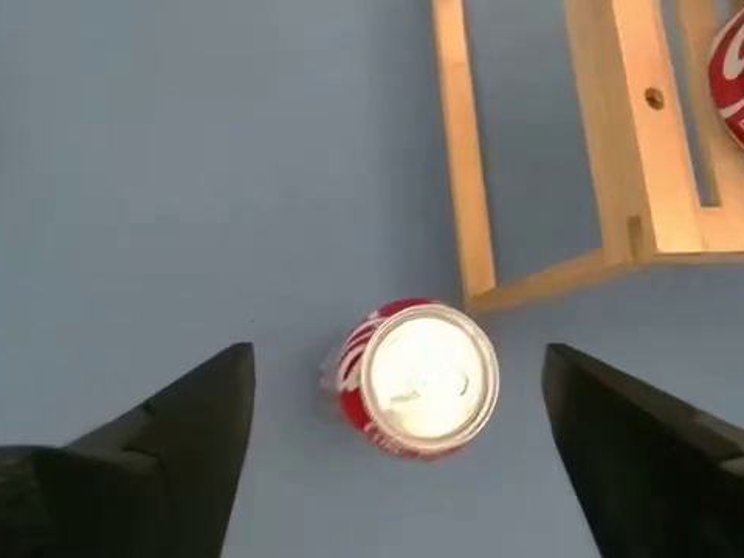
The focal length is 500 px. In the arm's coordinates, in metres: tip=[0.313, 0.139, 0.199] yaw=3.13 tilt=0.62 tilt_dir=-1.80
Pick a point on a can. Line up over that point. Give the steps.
Can: at (419, 377)
Spot straight below the gripper: (368, 379)
Offset right in the picture ≈ 0.016 m
Offset up in the picture ≈ 0.001 m
Picture right, in the arm's axes = (cos(yaw), sin(yaw)) = (cos(3.13), sin(3.13)) = (-1.000, 0.012)
Picture up, in the arm's axes = (-sin(yaw), cos(yaw)) = (-0.012, -1.000)
Move = offset right · picture right + offset up · picture up = 0.016 · (-1.000, 0.012) + 0.001 · (-0.012, -1.000) = (-0.016, -0.001) m
New position = tip + move = (0.313, 0.139) + (-0.016, -0.001) = (0.297, 0.138) m
Length of the move = √((-0.016)² + (-0.001)²) = 0.016 m
Lined up to begin with (within 0.02 m)? 0.016 < 0.02, so yes
